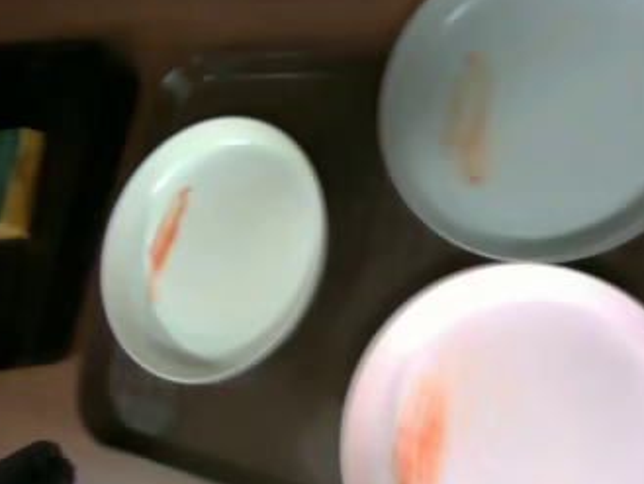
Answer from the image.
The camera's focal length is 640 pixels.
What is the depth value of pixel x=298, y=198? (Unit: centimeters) It's 43.4 cm away.
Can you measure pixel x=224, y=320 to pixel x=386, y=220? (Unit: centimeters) Somewhere around 13.5 cm.
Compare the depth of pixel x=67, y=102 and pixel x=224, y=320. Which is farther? My answer is pixel x=67, y=102.
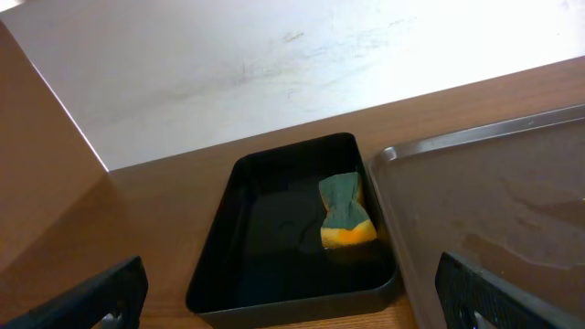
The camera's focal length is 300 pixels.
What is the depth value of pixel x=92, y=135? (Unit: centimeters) It's 66.8 cm away.
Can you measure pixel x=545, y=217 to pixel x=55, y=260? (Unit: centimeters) Somewhere around 63.5 cm.
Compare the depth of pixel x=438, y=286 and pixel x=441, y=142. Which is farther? My answer is pixel x=441, y=142.
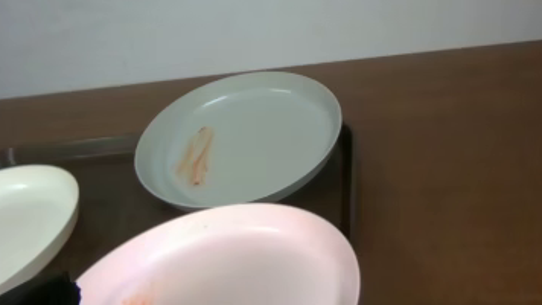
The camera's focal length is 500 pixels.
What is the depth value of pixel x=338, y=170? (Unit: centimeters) It's 41.7 cm away.
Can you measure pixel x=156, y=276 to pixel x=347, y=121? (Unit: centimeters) Somewhere around 23.6 cm.
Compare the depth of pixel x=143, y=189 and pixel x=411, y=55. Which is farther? My answer is pixel x=411, y=55.
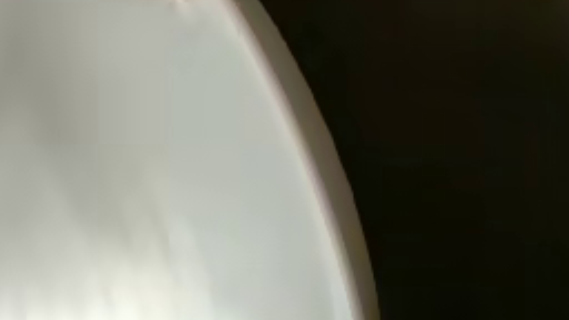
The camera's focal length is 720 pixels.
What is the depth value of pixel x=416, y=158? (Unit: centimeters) It's 9.4 cm away.
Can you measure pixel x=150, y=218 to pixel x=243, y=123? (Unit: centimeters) Somewhere around 2.9 cm.
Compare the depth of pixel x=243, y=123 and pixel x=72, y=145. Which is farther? My answer is pixel x=72, y=145.
